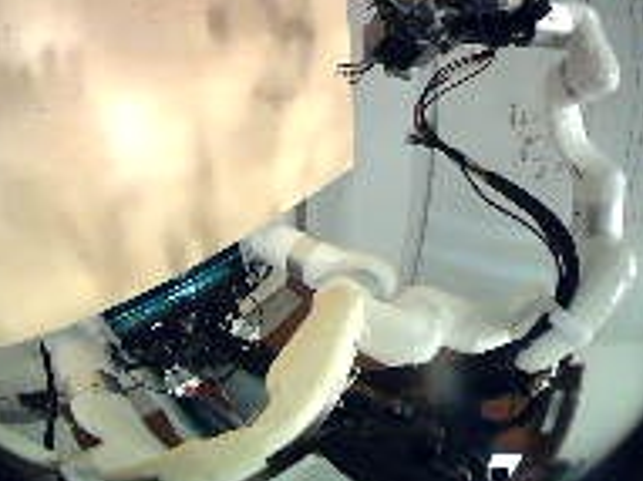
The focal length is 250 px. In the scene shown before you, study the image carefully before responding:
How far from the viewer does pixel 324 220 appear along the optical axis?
5.663 feet

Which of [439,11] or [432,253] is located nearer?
[439,11]

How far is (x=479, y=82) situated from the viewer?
2.522 feet

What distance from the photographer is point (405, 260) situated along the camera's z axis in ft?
5.092

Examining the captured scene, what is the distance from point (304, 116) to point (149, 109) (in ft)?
1.147

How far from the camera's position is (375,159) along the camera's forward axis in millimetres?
1254

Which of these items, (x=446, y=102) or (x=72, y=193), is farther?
(x=446, y=102)

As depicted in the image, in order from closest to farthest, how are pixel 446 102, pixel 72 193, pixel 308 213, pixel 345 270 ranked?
pixel 72 193, pixel 345 270, pixel 446 102, pixel 308 213

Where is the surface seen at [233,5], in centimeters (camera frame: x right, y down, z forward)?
(-14.3, -36.0, 26.8)

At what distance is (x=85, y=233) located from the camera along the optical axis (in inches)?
11.01

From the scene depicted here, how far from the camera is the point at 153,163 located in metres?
0.312

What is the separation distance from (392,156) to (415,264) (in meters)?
0.664

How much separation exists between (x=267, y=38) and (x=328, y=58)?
218mm

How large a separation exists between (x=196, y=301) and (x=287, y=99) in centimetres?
49.3

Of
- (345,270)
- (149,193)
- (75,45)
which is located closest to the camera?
(75,45)

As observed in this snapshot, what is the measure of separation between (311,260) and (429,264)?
114.3cm

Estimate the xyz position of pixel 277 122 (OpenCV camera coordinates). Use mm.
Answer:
(-88, -229, 470)

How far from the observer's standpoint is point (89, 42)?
16.0 cm

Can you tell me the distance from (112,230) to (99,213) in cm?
3.3

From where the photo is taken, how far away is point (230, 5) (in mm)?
265

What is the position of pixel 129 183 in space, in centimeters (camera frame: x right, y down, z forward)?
(-26.4, -5.2, 29.9)

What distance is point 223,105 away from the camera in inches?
14.02

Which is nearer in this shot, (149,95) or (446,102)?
(149,95)
